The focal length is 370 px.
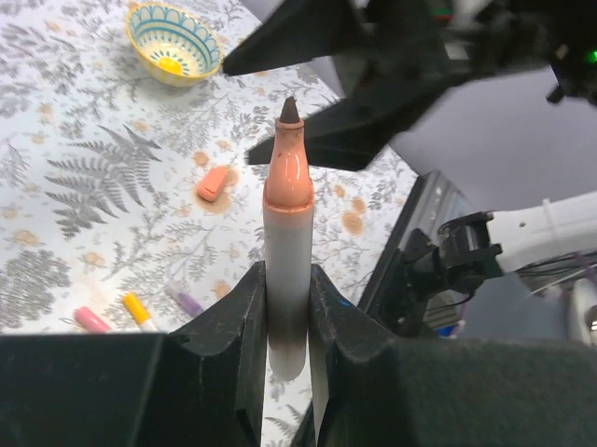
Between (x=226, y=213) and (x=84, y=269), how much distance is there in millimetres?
167

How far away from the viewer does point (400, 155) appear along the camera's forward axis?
0.75 meters

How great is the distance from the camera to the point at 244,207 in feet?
1.53

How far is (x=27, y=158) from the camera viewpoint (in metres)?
0.36

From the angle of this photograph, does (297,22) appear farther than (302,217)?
Yes

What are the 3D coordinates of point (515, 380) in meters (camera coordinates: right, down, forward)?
(0.019, 0.013, 0.031)

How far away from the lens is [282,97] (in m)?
0.60

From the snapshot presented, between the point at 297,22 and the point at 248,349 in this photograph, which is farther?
the point at 297,22

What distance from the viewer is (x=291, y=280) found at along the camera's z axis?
0.358 ft

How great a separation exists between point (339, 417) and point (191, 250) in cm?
36.3

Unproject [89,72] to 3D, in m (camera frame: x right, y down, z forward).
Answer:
(-0.244, -0.187, 0.437)

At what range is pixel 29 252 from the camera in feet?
1.06

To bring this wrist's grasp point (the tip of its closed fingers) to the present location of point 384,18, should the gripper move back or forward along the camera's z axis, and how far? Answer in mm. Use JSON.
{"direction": "forward", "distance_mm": 30}

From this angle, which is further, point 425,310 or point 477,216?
point 425,310

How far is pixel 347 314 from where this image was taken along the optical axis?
3.55 inches

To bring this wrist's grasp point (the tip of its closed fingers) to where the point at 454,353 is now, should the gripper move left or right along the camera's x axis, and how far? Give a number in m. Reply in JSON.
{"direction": "right", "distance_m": 0.016}

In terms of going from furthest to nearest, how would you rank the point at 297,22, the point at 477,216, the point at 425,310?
the point at 425,310 → the point at 477,216 → the point at 297,22

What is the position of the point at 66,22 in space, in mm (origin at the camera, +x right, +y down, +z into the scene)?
(-282, -256, 453)

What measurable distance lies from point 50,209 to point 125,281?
9.9 cm

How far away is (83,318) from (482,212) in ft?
1.50

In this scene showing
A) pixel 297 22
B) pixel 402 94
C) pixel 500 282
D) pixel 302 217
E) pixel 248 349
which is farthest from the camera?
pixel 500 282

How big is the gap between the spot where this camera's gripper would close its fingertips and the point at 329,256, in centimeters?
35.8

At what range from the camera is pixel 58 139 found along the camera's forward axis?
1.253 feet

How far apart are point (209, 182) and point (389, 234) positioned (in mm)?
305

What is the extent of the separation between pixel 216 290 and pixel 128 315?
0.09 metres

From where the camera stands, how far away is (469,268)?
1.474ft

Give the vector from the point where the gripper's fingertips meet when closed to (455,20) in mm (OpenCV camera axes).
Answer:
(88, -127, 42)
